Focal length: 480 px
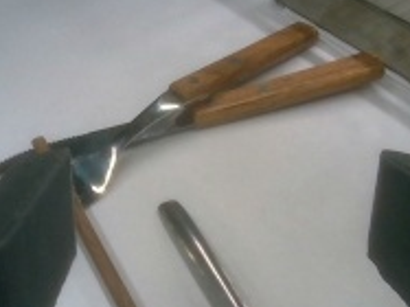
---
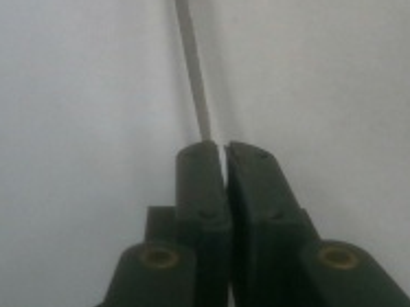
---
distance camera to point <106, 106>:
12 centimetres
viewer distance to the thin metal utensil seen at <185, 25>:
13 centimetres
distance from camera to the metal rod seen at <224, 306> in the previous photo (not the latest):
18 centimetres
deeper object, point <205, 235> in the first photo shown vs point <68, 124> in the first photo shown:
Point <68, 124> in the first photo shown
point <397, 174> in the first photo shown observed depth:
9 centimetres
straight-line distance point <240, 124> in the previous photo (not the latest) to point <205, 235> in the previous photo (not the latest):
7 centimetres
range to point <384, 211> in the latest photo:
12 centimetres
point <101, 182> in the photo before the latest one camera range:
21 centimetres
